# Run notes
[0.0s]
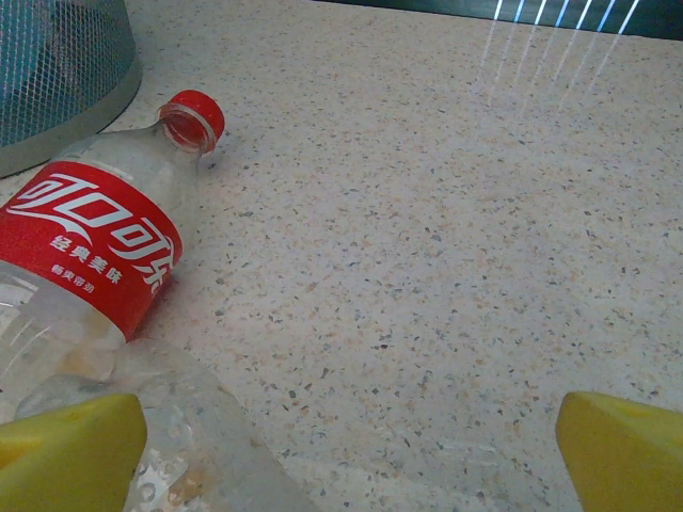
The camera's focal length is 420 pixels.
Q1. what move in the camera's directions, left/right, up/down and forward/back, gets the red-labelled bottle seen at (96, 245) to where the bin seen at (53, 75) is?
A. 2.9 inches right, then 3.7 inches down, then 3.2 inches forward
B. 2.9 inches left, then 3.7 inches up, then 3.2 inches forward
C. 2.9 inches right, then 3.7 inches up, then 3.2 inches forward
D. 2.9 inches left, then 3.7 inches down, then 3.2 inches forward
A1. B.

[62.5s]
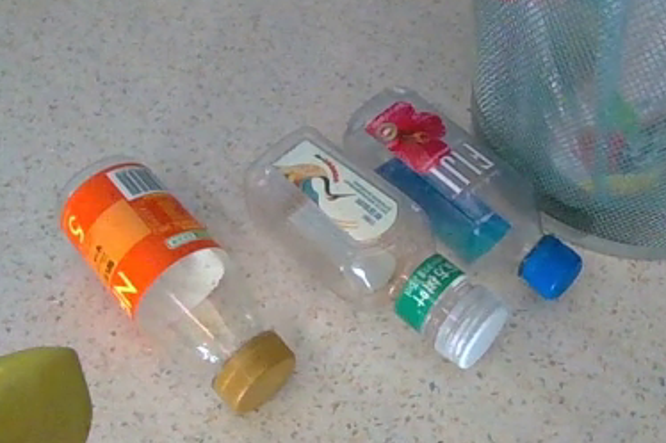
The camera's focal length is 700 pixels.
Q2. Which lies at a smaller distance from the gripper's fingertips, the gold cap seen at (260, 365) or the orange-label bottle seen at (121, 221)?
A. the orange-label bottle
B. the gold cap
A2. B.

